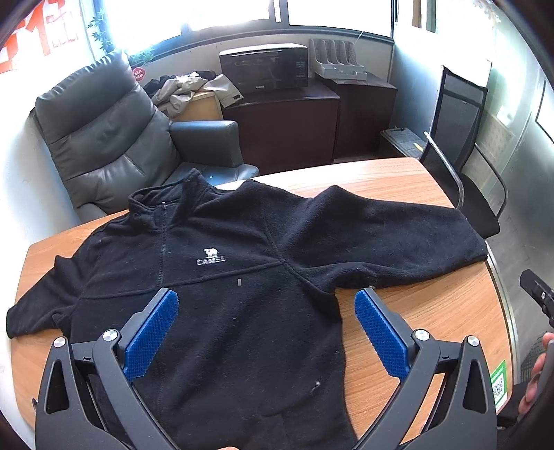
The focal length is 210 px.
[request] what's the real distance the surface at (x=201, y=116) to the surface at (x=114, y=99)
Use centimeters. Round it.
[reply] 55 centimeters
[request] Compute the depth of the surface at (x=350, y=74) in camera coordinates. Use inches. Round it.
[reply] 44 inches
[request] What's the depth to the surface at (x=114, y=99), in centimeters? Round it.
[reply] 64 centimeters
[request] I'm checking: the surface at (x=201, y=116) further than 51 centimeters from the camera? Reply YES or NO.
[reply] YES
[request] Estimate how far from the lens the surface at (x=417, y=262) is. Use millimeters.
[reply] 302 millimeters
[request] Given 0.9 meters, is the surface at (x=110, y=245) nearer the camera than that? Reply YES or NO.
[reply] YES
